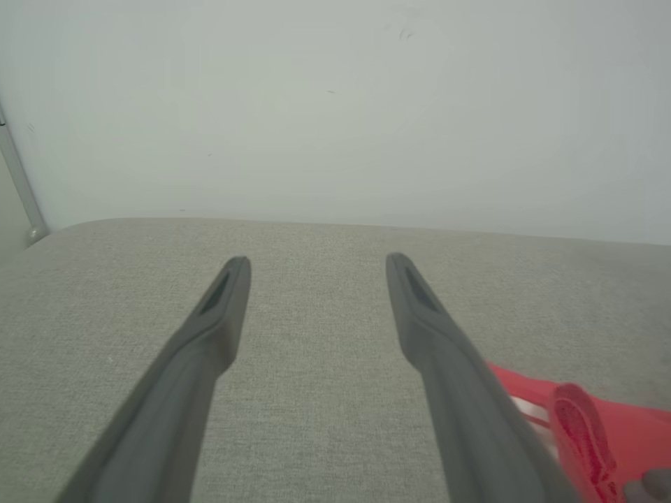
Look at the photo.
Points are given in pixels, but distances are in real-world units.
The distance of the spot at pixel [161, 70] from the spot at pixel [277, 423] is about 55.2 cm.
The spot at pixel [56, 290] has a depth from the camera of 33.3 cm.
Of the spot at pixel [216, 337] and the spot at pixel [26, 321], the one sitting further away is the spot at pixel [26, 321].
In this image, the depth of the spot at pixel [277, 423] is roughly 23.1 cm.
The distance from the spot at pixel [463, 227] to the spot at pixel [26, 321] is 67.0 cm.
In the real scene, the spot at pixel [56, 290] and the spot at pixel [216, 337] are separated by 35.7 cm, point to point.
